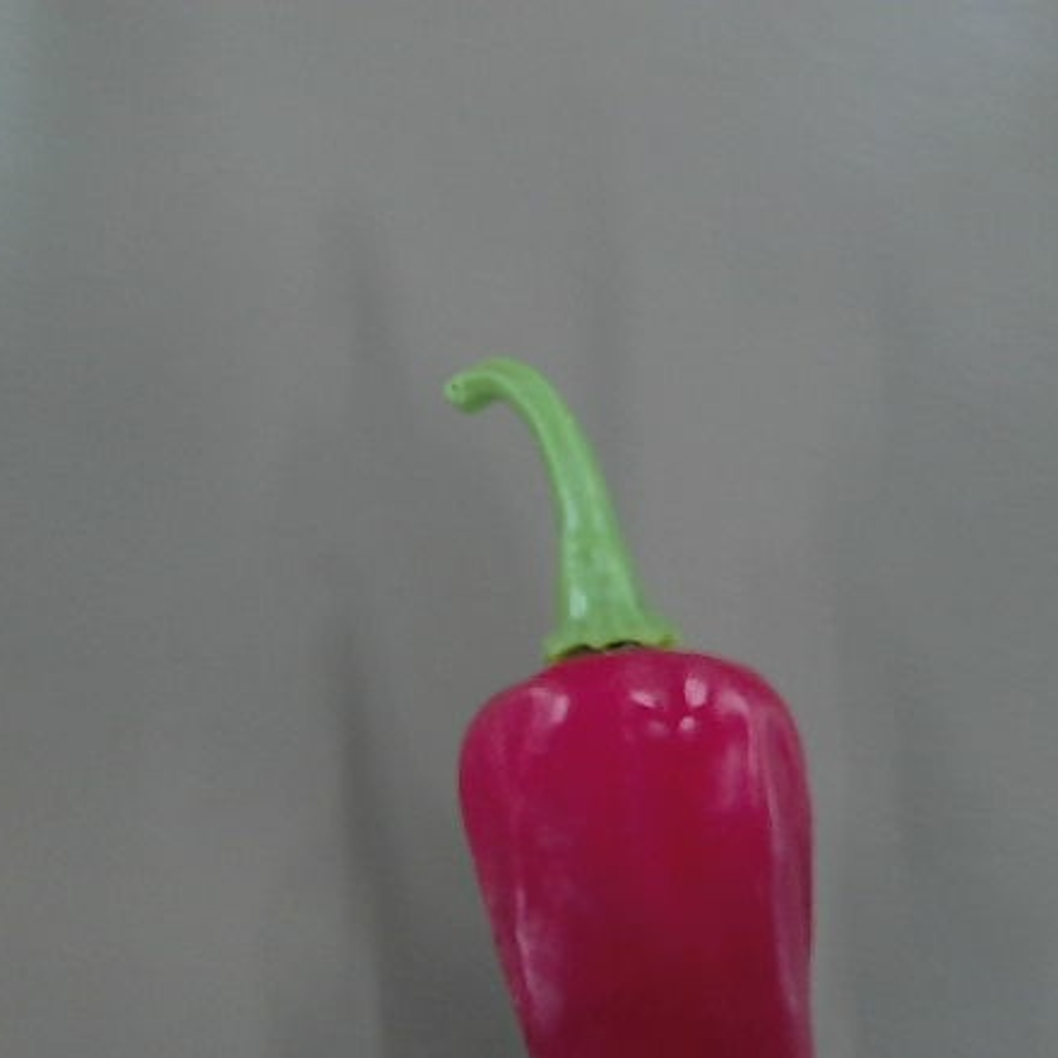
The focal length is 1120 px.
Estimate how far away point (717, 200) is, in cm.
22.8
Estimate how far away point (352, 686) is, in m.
0.218
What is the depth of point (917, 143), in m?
0.231
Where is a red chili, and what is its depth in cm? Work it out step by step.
Location: (636, 794)
Endpoints: (462, 763), (801, 752)
Size in the image = √((801 − 462)² + (763 − 752)²) = 339 px
Actual size ≈ 4.0 cm
Distance from the camera = focal length × actual size / size in the image = 1120 × 4.0 / 339 = 13.2 cm
